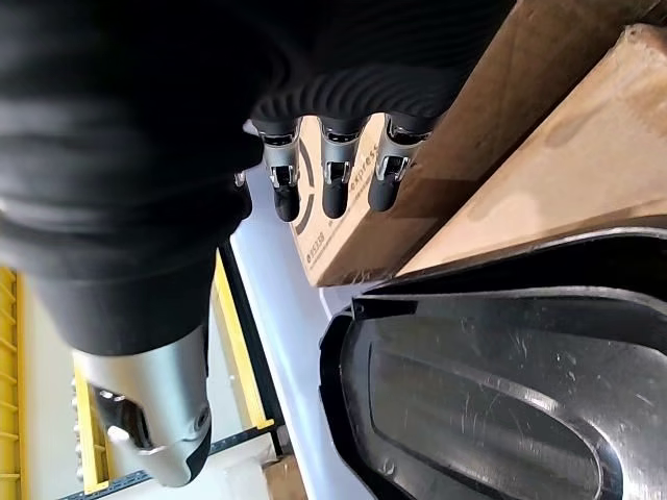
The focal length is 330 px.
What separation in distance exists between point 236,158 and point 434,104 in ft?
0.185

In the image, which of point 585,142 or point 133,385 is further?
point 585,142

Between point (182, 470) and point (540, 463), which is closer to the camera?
point (182, 470)

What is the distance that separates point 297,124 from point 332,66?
71 mm

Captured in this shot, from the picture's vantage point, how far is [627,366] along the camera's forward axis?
0.427 feet

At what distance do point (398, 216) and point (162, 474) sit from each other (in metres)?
0.235

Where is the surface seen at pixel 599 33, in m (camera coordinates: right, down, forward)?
(0.145, -0.119, 0.164)

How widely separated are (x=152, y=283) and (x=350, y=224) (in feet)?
0.734

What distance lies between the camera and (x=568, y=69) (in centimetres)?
18.1

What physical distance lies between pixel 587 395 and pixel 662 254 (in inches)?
2.68

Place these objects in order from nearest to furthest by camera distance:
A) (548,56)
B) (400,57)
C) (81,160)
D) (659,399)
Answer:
(81,160) < (400,57) < (659,399) < (548,56)

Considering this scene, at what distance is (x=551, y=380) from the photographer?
0.155 meters

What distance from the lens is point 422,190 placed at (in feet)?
0.815

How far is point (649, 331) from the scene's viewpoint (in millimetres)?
122

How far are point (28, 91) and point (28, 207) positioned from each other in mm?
17

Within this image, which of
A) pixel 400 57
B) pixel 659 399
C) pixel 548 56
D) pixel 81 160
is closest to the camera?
pixel 81 160

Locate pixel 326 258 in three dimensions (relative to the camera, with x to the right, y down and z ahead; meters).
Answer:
(0.010, -0.007, 0.319)

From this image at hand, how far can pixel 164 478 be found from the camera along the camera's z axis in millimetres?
90

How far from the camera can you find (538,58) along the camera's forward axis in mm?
172

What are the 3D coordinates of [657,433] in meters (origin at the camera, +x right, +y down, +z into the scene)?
(0.133, 0.066, 0.125)

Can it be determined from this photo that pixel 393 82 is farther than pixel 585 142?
No

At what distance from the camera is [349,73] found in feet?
0.225

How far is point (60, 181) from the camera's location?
0.046 m
